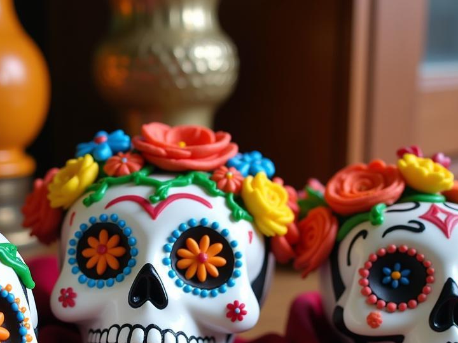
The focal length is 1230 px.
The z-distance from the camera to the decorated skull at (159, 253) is 0.457 m.
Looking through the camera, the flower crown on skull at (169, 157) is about 0.472 m away.
